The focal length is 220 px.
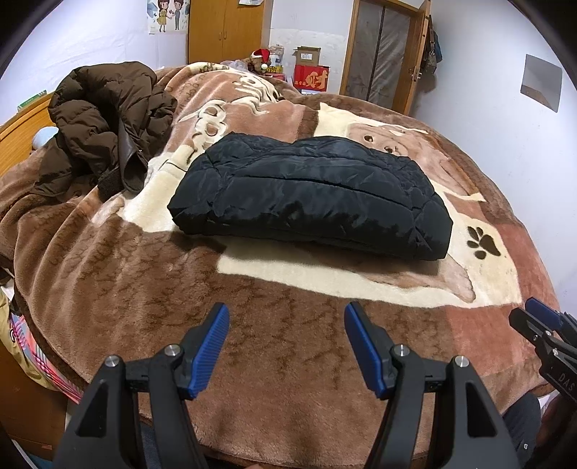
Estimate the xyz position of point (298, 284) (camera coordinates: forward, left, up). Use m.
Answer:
(0.321, -0.018, -0.054)

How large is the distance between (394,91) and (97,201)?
347.1 centimetres

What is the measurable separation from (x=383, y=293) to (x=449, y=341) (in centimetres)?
14.5

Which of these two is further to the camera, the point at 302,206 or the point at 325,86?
the point at 325,86

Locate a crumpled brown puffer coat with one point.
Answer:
[104, 126]

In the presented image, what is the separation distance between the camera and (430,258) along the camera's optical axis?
334 mm

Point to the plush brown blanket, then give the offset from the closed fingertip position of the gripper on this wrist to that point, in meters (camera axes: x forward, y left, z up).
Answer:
[144, 288], offset (0.139, 0.203, -0.024)

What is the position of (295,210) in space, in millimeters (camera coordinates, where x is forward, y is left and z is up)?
(309, -14, 52)

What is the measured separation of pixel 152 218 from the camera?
39.4 cm

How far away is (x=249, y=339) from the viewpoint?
0.815ft

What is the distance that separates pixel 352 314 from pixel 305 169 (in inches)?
10.80

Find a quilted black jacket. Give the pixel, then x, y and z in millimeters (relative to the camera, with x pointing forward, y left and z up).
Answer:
(310, 202), at (309, -35, 64)

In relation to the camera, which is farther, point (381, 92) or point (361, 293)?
point (381, 92)

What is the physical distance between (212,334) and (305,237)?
259 mm

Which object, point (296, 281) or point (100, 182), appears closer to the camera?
point (296, 281)

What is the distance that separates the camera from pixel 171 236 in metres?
0.365

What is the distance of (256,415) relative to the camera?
18.3cm

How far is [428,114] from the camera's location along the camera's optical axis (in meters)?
1.816

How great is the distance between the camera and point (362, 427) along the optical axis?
17.5 cm

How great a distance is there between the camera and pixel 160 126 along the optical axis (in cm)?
49.0
